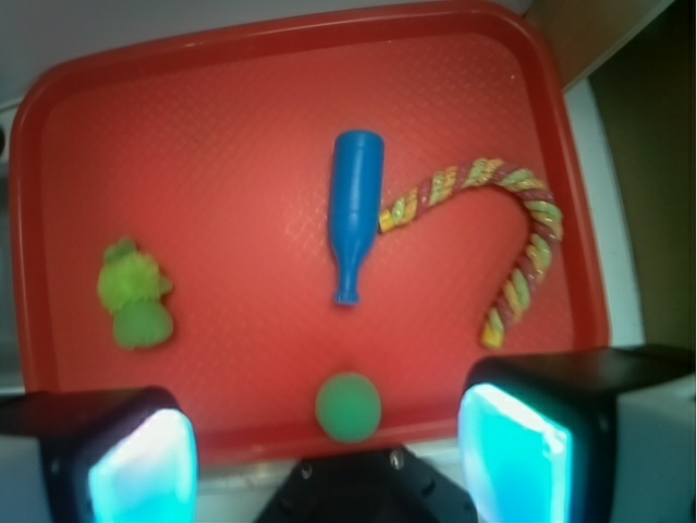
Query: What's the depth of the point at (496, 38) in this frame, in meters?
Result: 0.258 meters
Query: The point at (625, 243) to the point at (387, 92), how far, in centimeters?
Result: 21.3 centimeters
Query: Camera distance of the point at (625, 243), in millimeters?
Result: 257 millimeters
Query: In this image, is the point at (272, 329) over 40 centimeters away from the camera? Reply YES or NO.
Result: NO
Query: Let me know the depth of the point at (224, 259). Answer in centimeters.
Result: 25.0 centimeters
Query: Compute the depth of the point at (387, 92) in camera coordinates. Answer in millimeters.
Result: 256 millimeters
